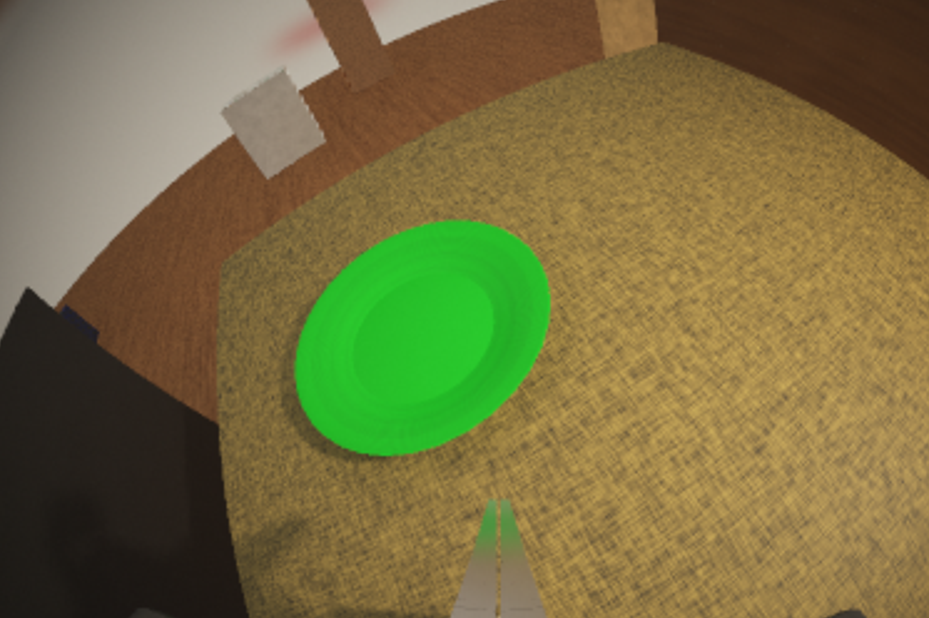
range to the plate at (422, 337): 0.326 meters
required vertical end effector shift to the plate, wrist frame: 0.020 meters up
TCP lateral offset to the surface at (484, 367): 0.010 meters left
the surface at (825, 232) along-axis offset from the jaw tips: 0.174 meters
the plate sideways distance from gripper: 0.060 meters left
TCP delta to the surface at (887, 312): 0.305 meters right, then 0.059 meters up, then 0.108 meters forward
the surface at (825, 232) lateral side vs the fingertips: Right
